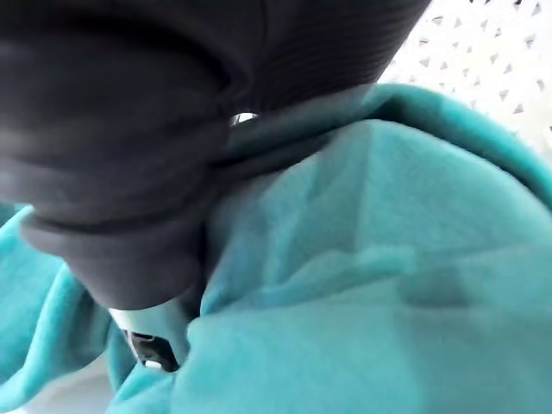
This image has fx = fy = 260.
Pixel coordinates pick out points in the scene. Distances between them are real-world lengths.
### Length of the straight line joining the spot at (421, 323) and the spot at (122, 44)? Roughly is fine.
About 6cm.

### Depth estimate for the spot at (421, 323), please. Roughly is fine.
Looks like 4cm.

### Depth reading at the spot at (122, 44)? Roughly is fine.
It's roughly 3cm from the lens.

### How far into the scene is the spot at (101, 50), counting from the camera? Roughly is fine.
Approximately 3cm.

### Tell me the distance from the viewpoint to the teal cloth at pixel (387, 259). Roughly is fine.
Roughly 5cm.

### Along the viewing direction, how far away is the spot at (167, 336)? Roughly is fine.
Its depth is about 7cm.

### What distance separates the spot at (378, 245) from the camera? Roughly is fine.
5cm or so.

